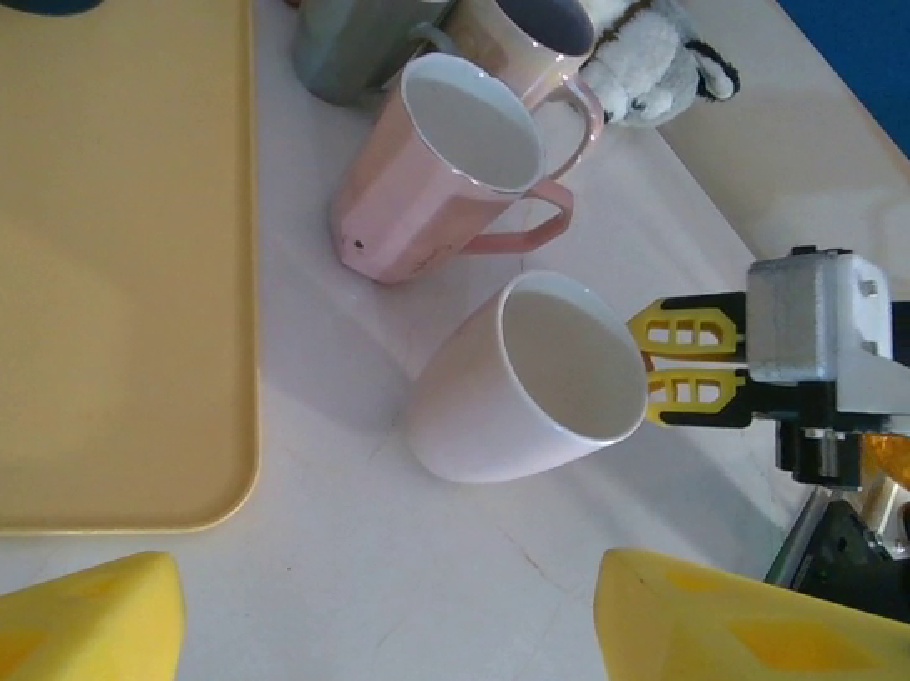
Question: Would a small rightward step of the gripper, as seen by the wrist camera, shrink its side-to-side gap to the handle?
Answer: yes

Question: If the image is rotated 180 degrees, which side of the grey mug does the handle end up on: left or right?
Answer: left

